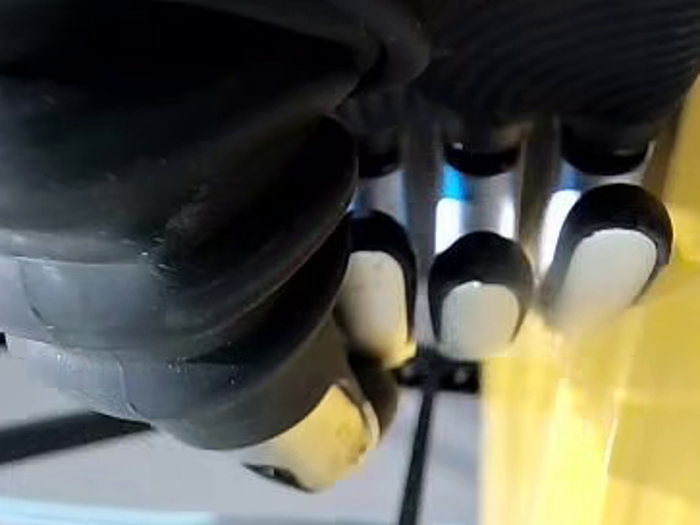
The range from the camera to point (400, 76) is seven centimetres.
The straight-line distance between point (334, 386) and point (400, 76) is five centimetres.
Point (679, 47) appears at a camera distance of eight centimetres.
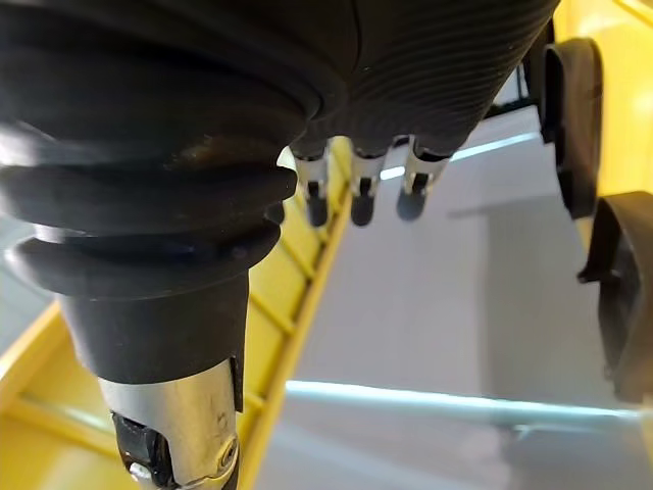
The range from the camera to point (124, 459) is nine centimetres.
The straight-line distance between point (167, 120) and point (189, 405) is seven centimetres.
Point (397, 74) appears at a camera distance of seven centimetres.
